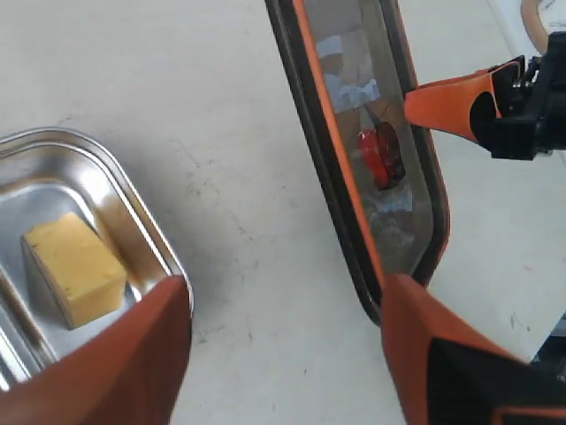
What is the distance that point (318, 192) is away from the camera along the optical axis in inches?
16.62

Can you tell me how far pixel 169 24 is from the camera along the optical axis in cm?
38.1

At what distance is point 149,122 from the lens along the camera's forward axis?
34.7cm

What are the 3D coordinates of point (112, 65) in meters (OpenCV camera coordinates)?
(-0.132, -0.099, 0.343)

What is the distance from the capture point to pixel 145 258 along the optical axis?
283 millimetres

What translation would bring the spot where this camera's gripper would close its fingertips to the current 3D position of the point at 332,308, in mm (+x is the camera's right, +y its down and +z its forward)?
(45, 73, 274)

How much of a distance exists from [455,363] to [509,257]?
0.568 meters

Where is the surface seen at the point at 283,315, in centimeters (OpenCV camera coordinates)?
(0.2, 10.2, 36.4)

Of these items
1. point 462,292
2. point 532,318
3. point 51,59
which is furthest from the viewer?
point 532,318

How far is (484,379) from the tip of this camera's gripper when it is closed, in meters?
0.058

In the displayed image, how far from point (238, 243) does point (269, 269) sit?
0.116 ft

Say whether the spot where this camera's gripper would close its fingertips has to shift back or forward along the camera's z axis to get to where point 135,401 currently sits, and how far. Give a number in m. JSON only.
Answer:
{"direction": "back", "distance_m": 0.040}

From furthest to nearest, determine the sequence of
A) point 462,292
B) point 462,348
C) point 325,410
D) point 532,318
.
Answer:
point 532,318, point 462,292, point 325,410, point 462,348

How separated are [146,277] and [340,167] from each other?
6.28 inches

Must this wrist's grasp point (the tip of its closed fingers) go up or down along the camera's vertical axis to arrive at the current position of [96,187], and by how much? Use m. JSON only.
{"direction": "up", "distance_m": 0.035}

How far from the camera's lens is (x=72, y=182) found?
11.62 inches

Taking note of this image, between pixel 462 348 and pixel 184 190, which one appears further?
pixel 184 190

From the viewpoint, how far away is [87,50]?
1.098 feet

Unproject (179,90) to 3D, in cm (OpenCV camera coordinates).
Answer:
(-8.6, -8.6, 36.9)

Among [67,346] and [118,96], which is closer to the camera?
[67,346]

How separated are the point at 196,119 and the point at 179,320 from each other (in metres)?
0.284

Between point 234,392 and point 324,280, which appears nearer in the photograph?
point 234,392

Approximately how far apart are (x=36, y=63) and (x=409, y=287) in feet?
1.024

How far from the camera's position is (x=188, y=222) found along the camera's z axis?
0.341 m

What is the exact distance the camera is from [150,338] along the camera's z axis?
8.7 cm

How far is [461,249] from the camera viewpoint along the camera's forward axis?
1.714 feet

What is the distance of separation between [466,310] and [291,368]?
9.73 inches
